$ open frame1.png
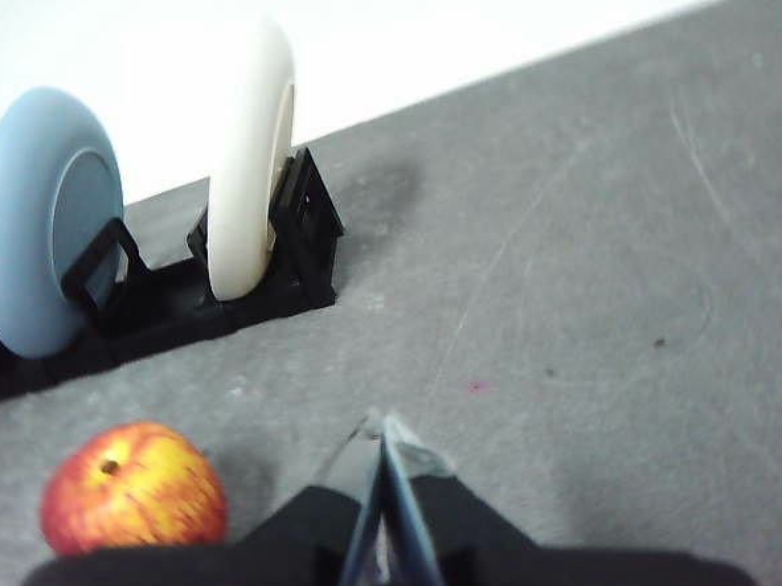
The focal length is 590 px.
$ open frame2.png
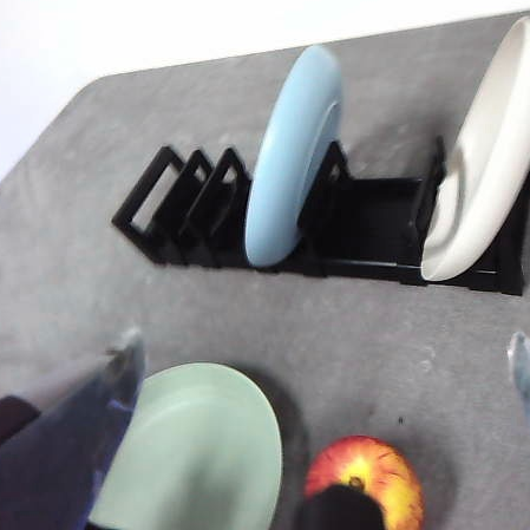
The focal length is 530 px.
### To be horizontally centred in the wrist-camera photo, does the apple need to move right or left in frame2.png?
left

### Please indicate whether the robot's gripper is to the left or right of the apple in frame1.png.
right

